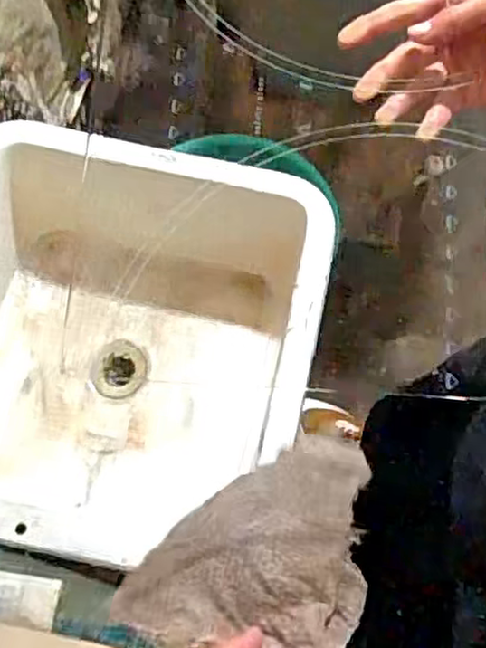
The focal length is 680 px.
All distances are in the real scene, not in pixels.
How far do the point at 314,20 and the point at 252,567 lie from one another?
0.945 metres

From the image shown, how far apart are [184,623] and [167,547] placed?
5.4cm

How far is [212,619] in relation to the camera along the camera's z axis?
1.500 feet

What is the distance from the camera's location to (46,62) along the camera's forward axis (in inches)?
43.56

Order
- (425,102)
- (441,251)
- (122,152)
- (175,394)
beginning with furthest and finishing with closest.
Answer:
1. (441,251)
2. (175,394)
3. (122,152)
4. (425,102)

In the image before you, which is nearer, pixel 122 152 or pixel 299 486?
pixel 299 486

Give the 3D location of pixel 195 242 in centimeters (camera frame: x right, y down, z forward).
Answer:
(-6.6, -11.6, 94.1)

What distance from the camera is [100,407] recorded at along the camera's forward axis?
2.868ft

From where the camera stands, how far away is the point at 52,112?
116.9 centimetres

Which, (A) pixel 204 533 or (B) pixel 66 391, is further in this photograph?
(B) pixel 66 391

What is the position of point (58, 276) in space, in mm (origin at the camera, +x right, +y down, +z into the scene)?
(-254, -70, 956)

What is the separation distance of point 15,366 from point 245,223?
0.351m

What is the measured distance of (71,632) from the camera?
603 millimetres

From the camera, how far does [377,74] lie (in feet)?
1.451

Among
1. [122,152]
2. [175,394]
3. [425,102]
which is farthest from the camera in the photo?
[175,394]

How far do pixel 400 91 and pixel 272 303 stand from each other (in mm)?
524

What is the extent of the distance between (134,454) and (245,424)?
14.3 centimetres

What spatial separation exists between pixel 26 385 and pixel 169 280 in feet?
0.737

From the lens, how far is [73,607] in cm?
62.3

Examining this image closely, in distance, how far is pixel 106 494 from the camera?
2.761 feet

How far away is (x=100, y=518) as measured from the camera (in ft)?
2.714

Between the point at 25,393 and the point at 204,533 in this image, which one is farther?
the point at 25,393

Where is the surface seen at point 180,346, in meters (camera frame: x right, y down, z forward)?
(-0.080, 0.025, 0.908)
